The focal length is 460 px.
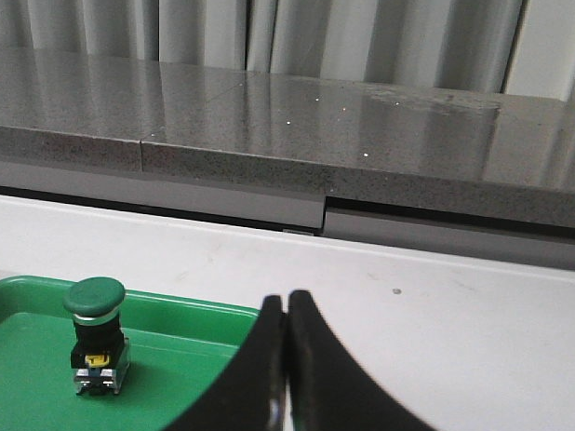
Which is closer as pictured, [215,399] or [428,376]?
[215,399]

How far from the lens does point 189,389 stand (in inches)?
13.27

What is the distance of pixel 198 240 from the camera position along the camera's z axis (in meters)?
0.532

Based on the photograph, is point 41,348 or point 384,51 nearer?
point 41,348

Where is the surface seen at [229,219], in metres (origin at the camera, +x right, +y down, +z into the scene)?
(-0.074, 0.005, 0.580)

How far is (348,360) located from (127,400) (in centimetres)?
29.0

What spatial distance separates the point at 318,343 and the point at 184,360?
0.986 ft

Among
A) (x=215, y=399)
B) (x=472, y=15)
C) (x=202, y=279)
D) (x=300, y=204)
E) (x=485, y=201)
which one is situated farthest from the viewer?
(x=472, y=15)

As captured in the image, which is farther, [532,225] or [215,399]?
[532,225]

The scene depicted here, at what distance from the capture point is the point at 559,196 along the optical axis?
1.593ft

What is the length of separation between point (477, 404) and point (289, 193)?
293 millimetres

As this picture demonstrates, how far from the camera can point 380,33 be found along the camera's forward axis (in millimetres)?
926

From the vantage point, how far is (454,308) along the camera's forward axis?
0.451 m

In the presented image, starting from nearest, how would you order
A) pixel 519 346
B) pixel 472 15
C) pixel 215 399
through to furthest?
1. pixel 215 399
2. pixel 519 346
3. pixel 472 15

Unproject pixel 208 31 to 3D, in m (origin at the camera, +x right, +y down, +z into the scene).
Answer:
(-0.172, -0.403, 0.995)

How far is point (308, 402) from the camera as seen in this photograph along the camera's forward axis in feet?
0.236

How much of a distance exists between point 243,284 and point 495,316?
0.244m

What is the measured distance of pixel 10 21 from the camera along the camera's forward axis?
3.511ft

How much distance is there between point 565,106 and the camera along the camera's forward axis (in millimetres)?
914

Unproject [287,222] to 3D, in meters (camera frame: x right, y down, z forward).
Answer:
(-0.001, 0.009, 0.569)

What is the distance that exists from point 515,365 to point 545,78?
79.2 centimetres

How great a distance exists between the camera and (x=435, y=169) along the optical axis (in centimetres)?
52.0

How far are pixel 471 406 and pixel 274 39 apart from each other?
2.805 feet
